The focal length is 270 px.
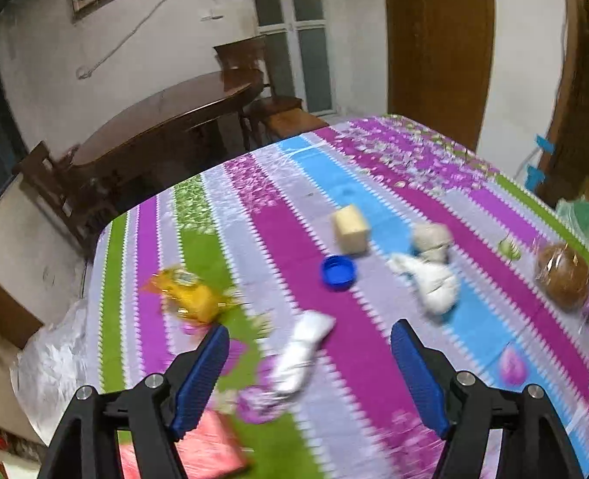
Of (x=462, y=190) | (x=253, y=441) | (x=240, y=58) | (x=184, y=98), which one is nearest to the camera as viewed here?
(x=253, y=441)

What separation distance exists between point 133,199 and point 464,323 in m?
1.619

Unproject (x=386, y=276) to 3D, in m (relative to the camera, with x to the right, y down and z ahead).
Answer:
(0.099, 0.040, 0.273)

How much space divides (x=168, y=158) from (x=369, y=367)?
1132 millimetres

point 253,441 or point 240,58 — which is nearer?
point 253,441

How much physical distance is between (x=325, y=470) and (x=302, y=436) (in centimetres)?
3.7

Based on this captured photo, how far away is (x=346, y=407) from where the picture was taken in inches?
7.39

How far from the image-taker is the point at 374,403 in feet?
0.609

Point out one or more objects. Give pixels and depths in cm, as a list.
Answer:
- red packet (209, 455): 14.3 cm
- striped tablecloth (352, 329): 23.8 cm
- tan block (351, 234): 28.1 cm
- white crumpled wrapper (300, 360): 20.8 cm
- yellow wrapper (192, 295): 25.7 cm
- blue cap (338, 271): 28.5 cm

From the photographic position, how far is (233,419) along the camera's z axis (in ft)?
0.633

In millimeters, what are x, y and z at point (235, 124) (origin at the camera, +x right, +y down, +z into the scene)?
(-474, -917, 1947)

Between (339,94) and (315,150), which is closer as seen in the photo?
(315,150)

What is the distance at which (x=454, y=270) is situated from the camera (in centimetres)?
26.3

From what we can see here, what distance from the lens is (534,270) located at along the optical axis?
0.770ft

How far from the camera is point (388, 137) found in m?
0.505

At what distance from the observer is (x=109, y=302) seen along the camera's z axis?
1.029 feet

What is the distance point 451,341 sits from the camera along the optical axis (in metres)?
0.208

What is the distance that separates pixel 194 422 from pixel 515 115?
1.759m
